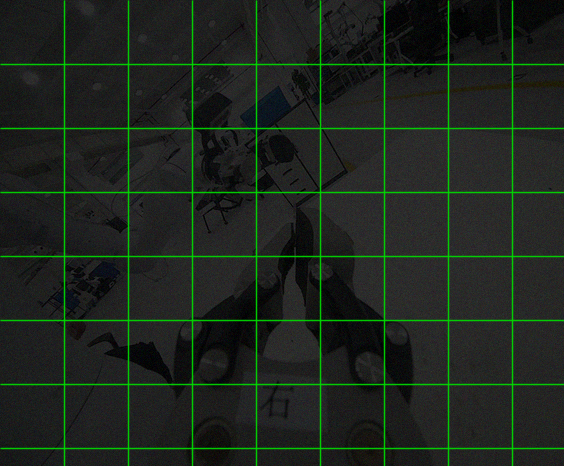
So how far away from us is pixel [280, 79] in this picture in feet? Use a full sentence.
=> From where the picture was taken, pixel [280, 79] is about 21.0 feet away.
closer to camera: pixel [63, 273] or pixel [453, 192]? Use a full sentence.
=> Between pixel [453, 192] and pixel [63, 273], the nearer to the camera turns out to be pixel [453, 192].
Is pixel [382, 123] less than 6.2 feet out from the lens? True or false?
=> false
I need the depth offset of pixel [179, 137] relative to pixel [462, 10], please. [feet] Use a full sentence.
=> From the viewpoint, pixel [179, 137] is farther than pixel [462, 10] by approximately 10.0 feet.
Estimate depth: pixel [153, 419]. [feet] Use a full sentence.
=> Looking through the camera, pixel [153, 419] is about 1.0 feet away.
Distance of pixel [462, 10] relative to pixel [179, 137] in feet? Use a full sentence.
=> The distance separating pixel [179, 137] and pixel [462, 10] is roughly 23.6 feet.
